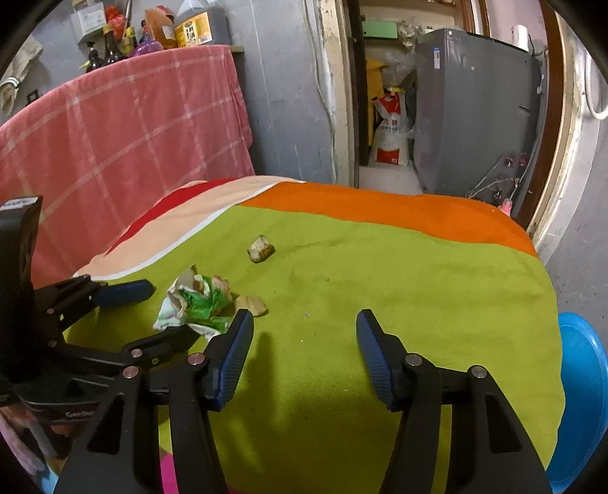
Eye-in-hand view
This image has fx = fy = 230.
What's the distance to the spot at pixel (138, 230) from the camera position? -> 9.3 inches
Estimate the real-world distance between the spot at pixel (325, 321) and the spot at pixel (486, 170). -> 41.6 inches
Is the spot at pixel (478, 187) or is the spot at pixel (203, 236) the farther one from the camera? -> the spot at pixel (478, 187)
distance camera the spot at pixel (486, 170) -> 28.7 inches
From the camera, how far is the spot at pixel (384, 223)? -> 7.7 inches
